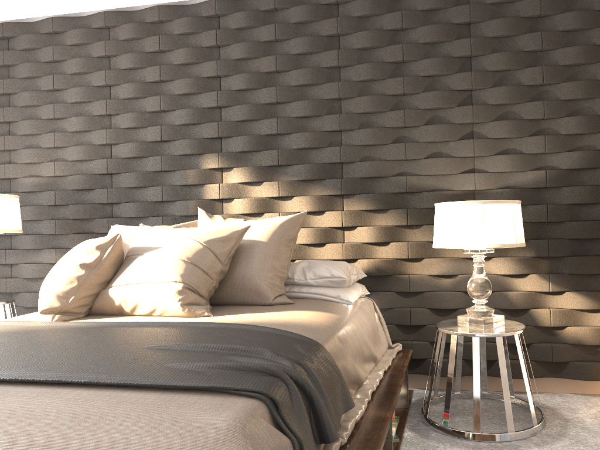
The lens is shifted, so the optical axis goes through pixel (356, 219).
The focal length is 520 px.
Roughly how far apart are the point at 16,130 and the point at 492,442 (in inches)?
144

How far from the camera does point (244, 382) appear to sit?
4.35 ft

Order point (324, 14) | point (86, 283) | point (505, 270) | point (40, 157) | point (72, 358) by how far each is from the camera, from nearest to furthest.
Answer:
point (72, 358) < point (86, 283) < point (505, 270) < point (324, 14) < point (40, 157)

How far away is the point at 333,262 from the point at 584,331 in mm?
1465

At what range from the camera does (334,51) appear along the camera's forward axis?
3.19m

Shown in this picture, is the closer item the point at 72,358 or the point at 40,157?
the point at 72,358

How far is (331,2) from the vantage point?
320 cm

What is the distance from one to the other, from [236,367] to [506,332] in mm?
1479

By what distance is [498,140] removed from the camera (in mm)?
3026

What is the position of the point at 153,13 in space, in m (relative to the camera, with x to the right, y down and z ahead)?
(-1.34, -1.36, 3.41)

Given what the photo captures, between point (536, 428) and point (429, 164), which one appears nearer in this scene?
point (536, 428)

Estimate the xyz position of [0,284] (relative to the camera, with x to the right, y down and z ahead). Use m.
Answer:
(-2.48, 0.45, 3.59)

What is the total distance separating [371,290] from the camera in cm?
315

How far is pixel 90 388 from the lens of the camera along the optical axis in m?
1.32

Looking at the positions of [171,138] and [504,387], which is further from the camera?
[171,138]

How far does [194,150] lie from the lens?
334cm

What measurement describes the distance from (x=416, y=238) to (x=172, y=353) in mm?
1846

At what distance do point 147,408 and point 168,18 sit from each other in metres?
2.91

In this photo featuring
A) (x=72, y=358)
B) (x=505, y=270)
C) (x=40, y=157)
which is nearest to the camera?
(x=72, y=358)

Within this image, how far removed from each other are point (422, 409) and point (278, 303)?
95 cm

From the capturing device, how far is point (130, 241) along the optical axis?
8.95ft

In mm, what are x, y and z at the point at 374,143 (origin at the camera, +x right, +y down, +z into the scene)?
(106, -465, 3126)

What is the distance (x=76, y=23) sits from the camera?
3.55m
